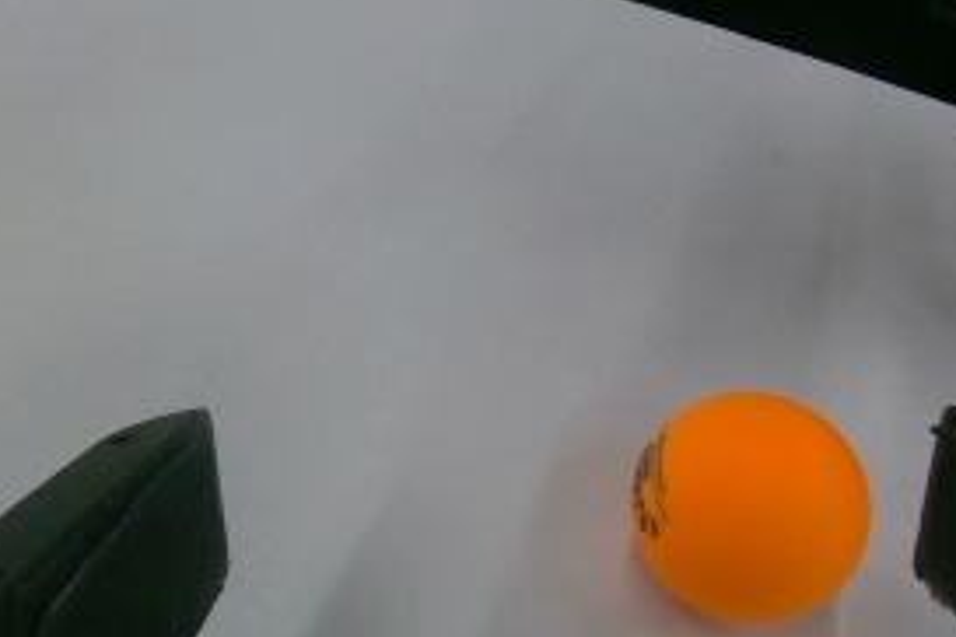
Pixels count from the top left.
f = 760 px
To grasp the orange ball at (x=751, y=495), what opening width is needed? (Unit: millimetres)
37
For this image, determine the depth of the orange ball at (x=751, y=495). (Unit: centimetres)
11.9
